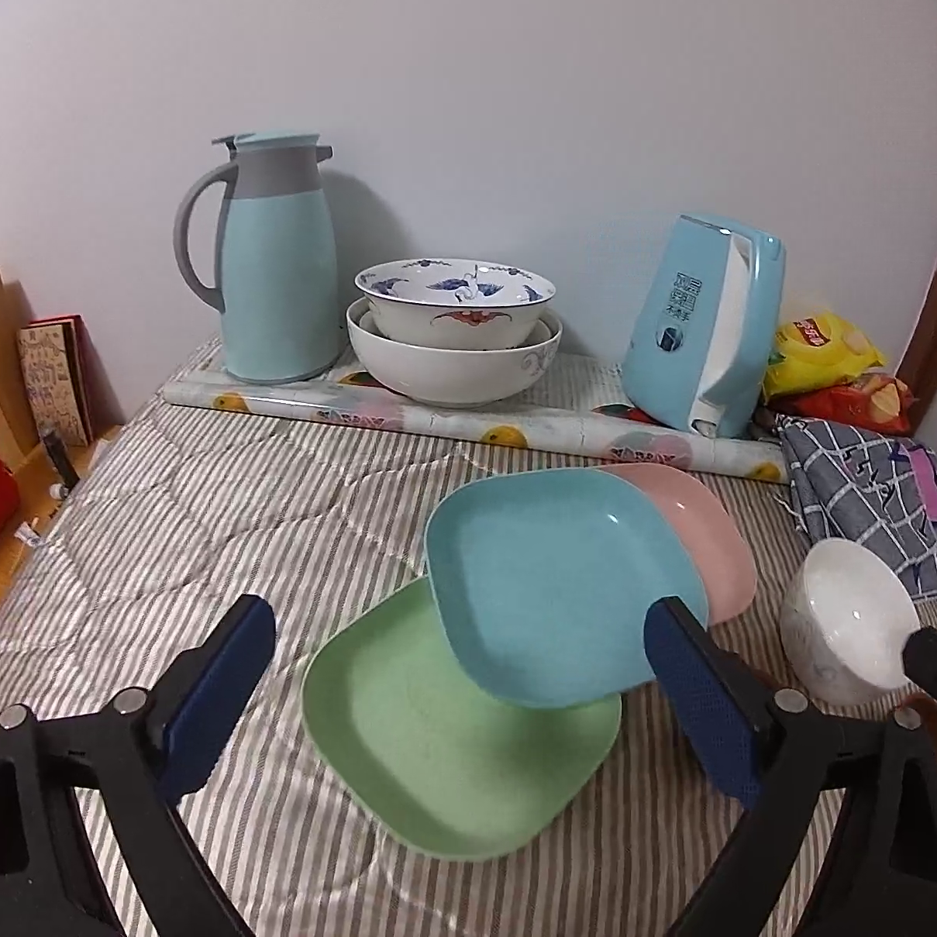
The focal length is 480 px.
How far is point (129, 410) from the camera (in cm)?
64.4
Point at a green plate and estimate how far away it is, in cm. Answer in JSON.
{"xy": [460, 774], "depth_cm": 20.4}
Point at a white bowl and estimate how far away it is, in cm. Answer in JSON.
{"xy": [456, 379], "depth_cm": 36.3}
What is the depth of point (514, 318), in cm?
36.1
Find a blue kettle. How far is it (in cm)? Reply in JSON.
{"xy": [275, 266], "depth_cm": 37.5}
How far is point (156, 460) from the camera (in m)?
0.354
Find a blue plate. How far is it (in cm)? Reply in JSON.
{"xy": [546, 567], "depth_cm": 26.3}
